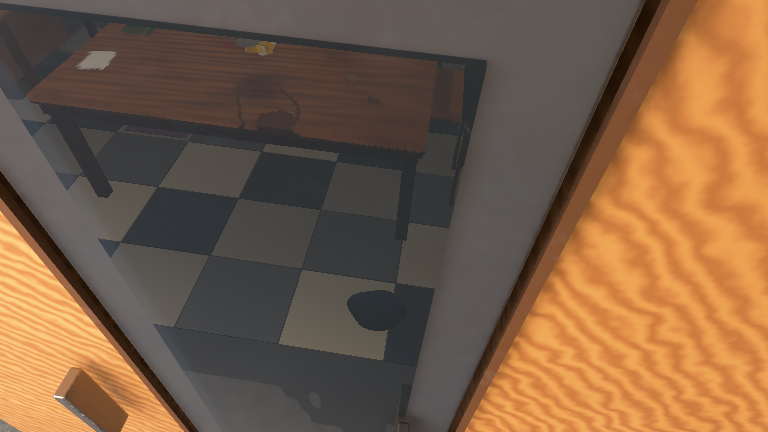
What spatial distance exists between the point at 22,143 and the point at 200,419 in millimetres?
819

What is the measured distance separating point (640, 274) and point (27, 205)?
0.690 m

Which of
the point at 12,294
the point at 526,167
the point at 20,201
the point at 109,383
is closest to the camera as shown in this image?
the point at 526,167

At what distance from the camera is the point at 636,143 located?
1.203 feet

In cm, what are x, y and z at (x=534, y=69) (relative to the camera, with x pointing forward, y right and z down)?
(33.4, 10.7, -10.5)

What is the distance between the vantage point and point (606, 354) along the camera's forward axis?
60.7 centimetres

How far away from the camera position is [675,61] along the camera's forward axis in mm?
315

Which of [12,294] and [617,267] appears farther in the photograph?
[12,294]

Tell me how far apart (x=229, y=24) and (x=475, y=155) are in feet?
0.715

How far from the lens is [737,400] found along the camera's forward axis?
0.646 m

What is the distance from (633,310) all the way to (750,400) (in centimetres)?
28.8

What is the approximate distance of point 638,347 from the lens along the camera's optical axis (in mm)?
584

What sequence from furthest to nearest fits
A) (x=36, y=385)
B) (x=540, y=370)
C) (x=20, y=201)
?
(x=36, y=385), (x=540, y=370), (x=20, y=201)

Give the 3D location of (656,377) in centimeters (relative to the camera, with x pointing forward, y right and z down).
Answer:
(63.2, 36.8, 21.8)

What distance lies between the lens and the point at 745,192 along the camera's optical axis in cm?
38.6

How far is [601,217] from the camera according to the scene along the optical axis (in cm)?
43.0

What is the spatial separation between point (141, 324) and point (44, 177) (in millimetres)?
323

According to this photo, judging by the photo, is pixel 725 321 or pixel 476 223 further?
pixel 725 321

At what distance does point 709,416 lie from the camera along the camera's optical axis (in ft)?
2.279

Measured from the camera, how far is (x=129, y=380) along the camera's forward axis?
952 mm

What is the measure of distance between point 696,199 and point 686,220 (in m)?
0.027

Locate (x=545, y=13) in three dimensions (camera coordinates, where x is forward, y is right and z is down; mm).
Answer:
(304, 105, -132)

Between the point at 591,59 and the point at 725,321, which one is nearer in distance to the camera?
the point at 591,59
